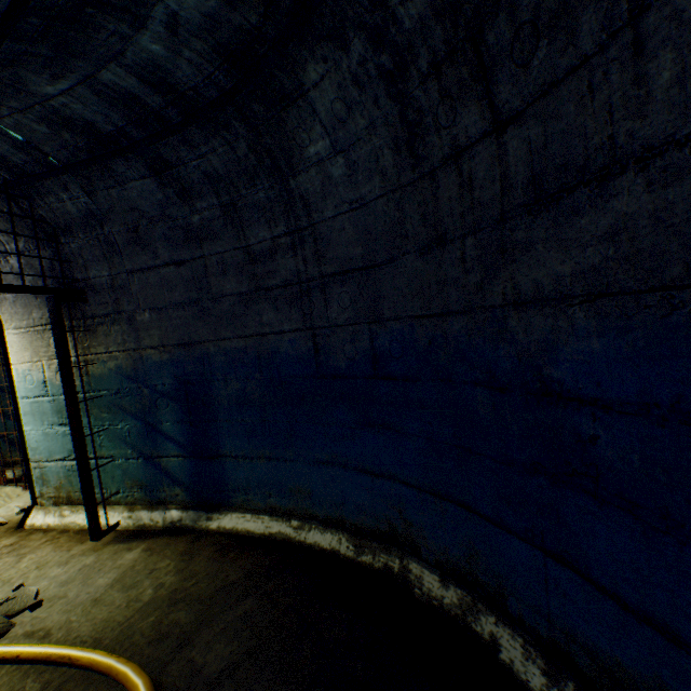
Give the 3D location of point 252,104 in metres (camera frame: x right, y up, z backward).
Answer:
(-0.53, 1.37, -1.96)

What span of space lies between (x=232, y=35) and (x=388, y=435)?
2230 mm

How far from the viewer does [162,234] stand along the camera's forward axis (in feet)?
9.14

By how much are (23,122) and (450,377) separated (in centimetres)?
297

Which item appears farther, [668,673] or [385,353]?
[385,353]

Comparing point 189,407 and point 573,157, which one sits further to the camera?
point 189,407

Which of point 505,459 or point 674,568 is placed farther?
point 505,459

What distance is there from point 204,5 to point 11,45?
2.85 ft

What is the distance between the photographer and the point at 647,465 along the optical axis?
3.24 ft

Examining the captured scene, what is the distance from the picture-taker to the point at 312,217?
7.35 feet

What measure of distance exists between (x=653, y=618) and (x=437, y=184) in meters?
1.73

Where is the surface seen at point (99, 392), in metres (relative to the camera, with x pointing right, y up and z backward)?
(-2.25, -0.43, -3.16)

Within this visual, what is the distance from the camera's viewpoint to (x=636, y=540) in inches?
41.1

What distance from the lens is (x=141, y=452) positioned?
3135mm

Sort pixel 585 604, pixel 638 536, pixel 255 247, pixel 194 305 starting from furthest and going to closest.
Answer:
pixel 194 305
pixel 255 247
pixel 585 604
pixel 638 536

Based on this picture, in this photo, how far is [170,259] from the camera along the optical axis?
2.84m

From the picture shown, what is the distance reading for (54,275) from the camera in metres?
3.10

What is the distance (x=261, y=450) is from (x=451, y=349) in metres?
1.81

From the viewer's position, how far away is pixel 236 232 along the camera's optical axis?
2.58 m

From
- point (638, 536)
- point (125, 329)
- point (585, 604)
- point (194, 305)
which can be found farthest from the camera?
point (125, 329)

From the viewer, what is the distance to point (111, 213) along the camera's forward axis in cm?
277

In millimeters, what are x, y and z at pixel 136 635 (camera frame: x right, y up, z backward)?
(-1185, -1645, -1960)

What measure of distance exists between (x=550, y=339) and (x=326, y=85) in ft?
5.28
